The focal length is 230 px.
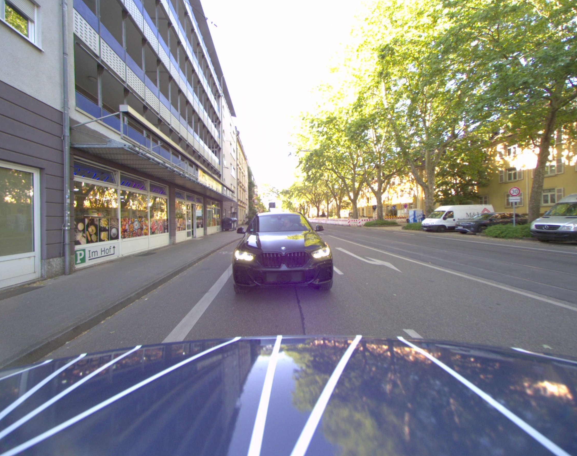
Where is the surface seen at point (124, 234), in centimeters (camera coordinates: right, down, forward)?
(-575, 21, 796)

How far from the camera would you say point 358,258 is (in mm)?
9081

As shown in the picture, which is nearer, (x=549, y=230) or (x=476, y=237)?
(x=549, y=230)

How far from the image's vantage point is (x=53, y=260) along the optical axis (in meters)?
5.20

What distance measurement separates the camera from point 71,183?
5.79m

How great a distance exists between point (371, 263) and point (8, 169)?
941cm

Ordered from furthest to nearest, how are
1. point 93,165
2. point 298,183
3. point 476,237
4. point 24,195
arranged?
1. point 298,183
2. point 476,237
3. point 93,165
4. point 24,195

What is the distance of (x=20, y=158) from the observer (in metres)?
4.43

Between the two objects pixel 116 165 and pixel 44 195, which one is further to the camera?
pixel 116 165

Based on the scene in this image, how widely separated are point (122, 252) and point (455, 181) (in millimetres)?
42231

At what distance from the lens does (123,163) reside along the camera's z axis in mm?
6623

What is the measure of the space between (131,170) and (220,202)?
1566cm

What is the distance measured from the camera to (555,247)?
39.8ft

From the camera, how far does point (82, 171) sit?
6.94 m

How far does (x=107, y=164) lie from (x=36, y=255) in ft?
10.5

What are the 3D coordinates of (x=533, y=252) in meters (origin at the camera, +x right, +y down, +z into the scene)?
(9.84, 0.97, 9.94)

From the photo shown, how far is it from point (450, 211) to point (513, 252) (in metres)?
11.9

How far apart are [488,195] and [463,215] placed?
15120mm

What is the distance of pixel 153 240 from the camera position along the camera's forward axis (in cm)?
1005

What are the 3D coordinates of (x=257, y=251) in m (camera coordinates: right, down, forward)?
(-0.58, 0.43, 4.29)

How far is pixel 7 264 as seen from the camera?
4370 mm

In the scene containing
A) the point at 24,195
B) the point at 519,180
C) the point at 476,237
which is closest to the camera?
the point at 24,195
